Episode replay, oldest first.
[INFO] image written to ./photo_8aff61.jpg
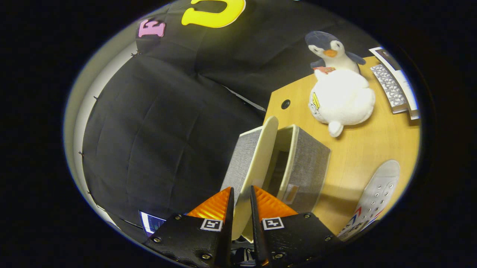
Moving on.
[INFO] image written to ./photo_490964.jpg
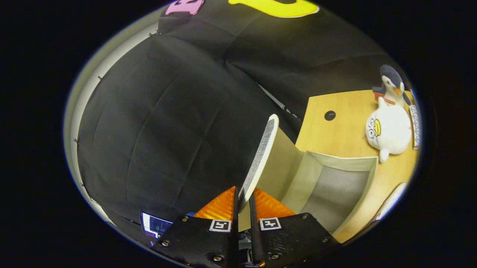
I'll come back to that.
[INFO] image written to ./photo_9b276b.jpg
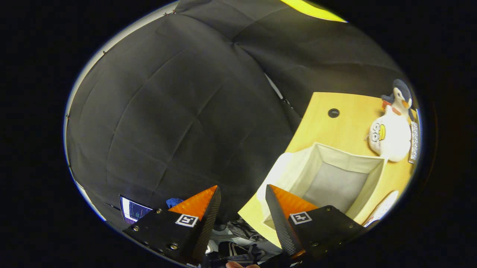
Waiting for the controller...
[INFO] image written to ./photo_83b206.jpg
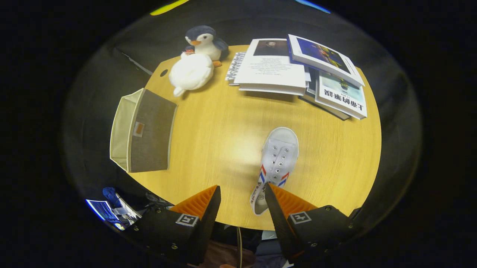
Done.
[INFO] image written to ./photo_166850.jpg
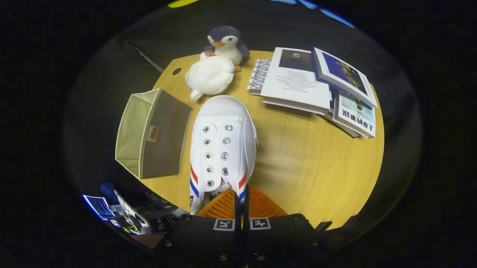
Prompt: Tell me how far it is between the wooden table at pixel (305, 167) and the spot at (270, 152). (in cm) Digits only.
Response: 9.7

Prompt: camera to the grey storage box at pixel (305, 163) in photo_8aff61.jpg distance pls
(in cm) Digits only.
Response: 19.3

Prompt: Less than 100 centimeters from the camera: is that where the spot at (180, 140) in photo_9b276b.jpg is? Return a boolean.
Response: True

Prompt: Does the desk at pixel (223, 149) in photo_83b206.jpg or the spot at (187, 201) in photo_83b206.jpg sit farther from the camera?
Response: desk at pixel (223, 149) in photo_83b206.jpg

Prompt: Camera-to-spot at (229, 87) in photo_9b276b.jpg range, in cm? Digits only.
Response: 73.3

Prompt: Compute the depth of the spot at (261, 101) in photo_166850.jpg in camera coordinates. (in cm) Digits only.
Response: 29.9

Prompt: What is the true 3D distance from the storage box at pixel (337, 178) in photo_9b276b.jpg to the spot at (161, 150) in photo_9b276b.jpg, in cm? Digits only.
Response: 88.8

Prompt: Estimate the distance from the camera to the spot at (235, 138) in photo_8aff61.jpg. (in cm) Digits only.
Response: 99.0

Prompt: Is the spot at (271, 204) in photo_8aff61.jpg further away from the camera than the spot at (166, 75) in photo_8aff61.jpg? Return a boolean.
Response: False

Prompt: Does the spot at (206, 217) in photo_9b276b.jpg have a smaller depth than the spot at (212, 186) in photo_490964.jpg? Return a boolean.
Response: True

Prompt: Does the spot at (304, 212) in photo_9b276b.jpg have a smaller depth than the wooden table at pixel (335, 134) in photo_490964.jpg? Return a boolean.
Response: True

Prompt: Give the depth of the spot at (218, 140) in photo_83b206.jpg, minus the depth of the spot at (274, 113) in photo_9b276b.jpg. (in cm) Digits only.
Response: -56.9

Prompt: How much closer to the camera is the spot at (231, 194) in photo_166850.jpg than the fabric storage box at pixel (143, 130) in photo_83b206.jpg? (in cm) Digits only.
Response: 15.6

